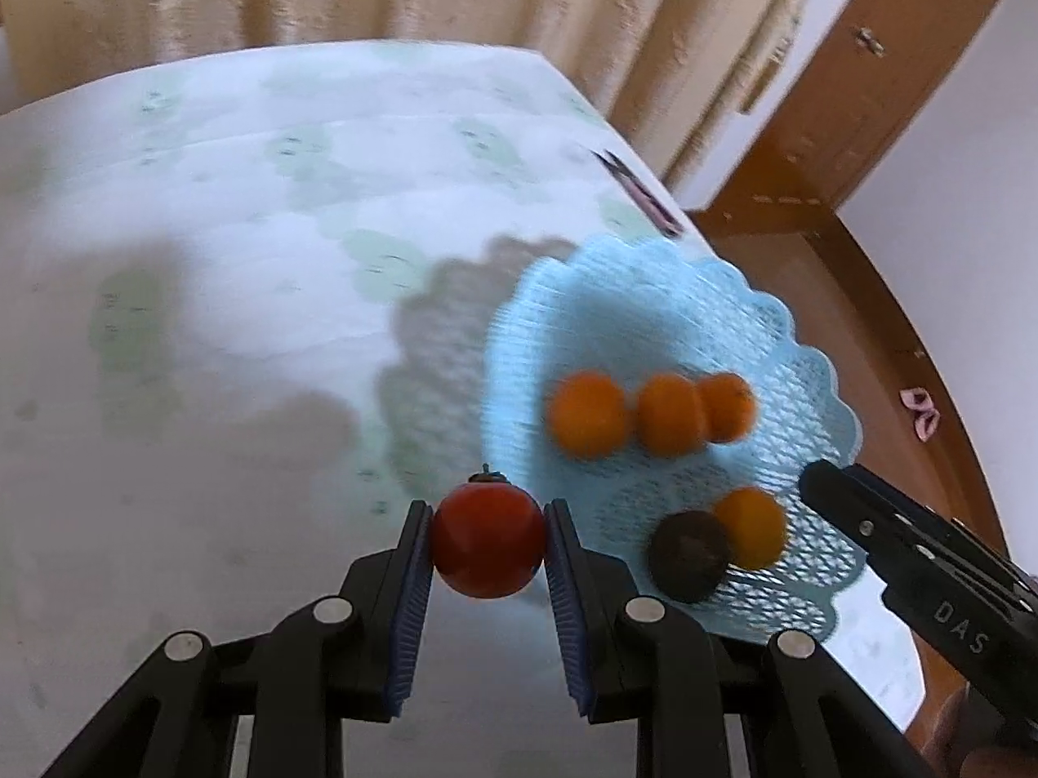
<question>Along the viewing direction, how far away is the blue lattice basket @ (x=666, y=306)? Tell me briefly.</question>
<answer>The range from the camera to the blue lattice basket @ (x=666, y=306) is 10.3 in.</answer>
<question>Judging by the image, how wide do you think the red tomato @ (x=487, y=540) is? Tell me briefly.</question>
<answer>The physical width of the red tomato @ (x=487, y=540) comes out to 1.2 in.</answer>
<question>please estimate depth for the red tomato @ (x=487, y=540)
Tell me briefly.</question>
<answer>The camera is separated from the red tomato @ (x=487, y=540) by 4.3 in.</answer>
